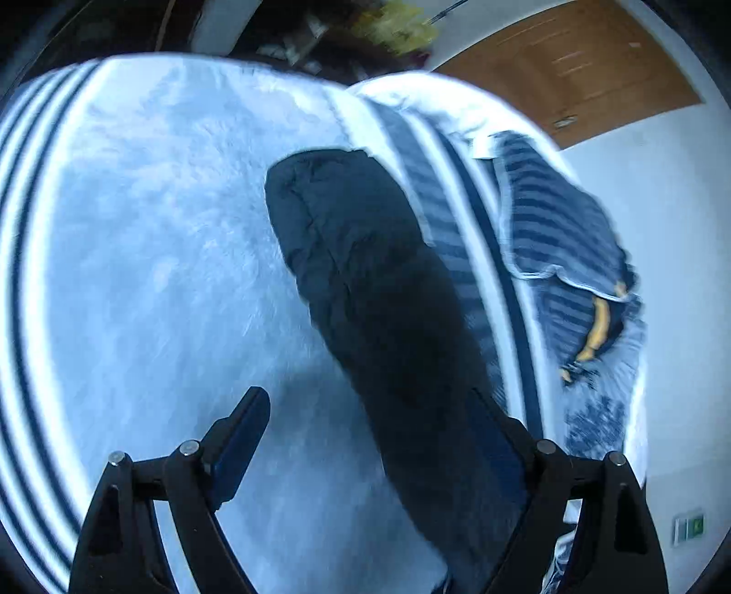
Measured from the camera, the farther of the surface at 238,395 and the surface at 287,250 is the surface at 287,250.
The distance between the lens and the fleecy striped blanket at 160,229 is 0.090 meters.
From the surface at 278,383 to the fleecy striped blanket at 160,229 it is 0.085 meters.
The Euclidean distance from the surface at 349,506 to the surface at 170,445 measures 0.092 meters.
The distance from the surface at 287,250 to the surface at 404,289 is 0.066 meters.
Comparing the surface at 349,506 and the surface at 310,114, the smaller distance from the camera belongs to the surface at 349,506.
The distance between the lens and the surface at 170,445 is 0.076 meters.
